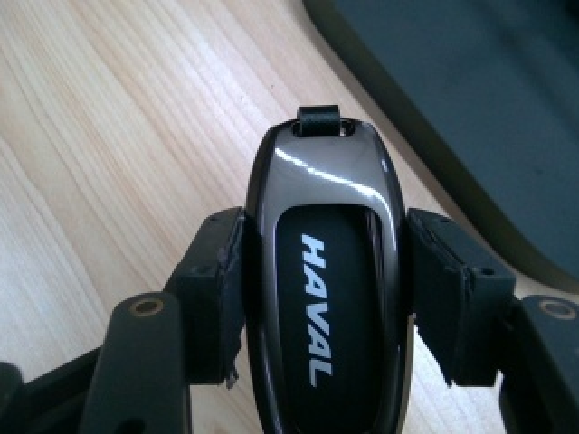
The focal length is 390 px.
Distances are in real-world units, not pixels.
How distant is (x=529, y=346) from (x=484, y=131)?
189 mm

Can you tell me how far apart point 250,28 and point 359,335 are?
19.7cm

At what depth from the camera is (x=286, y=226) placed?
9.1 cm

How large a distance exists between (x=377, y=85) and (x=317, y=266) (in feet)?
0.497

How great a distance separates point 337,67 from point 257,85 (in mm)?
47

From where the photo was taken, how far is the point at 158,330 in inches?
2.46

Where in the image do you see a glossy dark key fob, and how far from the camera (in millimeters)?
(326, 272), 89 millimeters

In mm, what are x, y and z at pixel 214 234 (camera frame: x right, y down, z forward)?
(-17, 4, 88)

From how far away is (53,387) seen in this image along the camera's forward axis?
0.201ft

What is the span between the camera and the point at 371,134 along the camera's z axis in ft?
0.316

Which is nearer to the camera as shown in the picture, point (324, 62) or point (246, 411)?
point (246, 411)

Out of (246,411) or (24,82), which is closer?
(246,411)

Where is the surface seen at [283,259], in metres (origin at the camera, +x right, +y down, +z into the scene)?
(-0.001, 0.010, 0.090)

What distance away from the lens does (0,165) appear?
20.3 centimetres

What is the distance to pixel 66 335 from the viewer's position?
190 mm

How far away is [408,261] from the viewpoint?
9.1cm

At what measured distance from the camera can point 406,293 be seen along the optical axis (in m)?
0.090

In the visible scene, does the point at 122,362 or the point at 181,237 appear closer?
the point at 122,362
